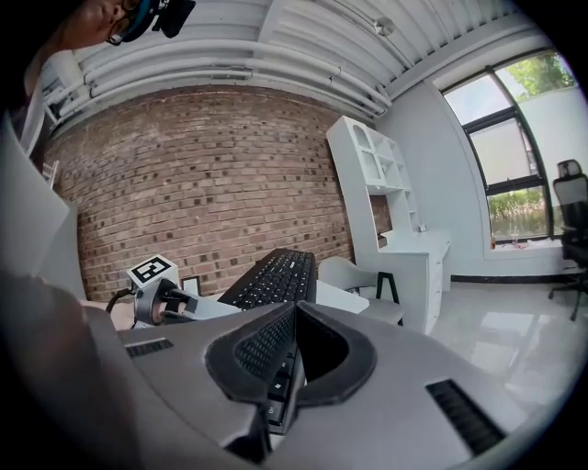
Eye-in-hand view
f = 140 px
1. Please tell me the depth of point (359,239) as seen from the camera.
The camera is 108.4cm from point (359,239).
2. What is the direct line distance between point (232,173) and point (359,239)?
Around 108.4cm, point to point.
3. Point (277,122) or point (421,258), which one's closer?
Point (421,258) is nearer the lens.
